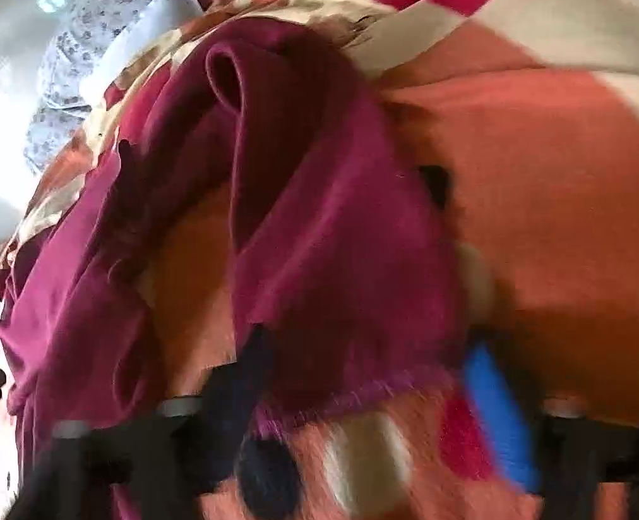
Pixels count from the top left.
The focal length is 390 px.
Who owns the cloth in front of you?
Can't tell from the photo.

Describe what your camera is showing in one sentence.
A rumpled plum-coloured cloth is draped over orange, cream and red patterned bedding, with dark gripper parts along the bottom edge and a pale floral fabric at the upper left.

Of the two, point <372, 149> and point <132, 261>, which one is farther back?
point <132, 261>

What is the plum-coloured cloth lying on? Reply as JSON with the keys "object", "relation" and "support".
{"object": "plum-coloured cloth", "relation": "on", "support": "multicoloured orange bedding"}

Compare the depth of point <522, 271> and the garment at pixel <324, 249>; which is closer to the camera?
point <522, 271>

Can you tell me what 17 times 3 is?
51

Tell me the distance from the viewpoint to point <187, 453>.
7.3 cm

